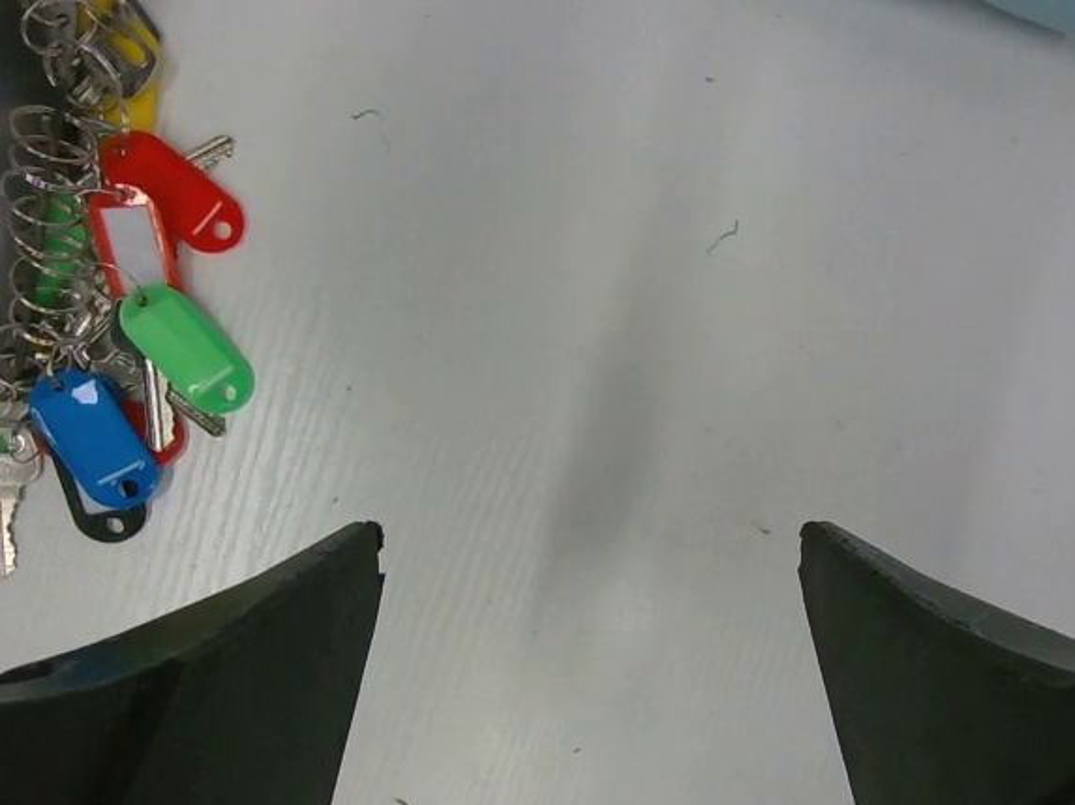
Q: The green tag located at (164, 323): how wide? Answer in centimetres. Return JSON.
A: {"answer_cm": 2.3}
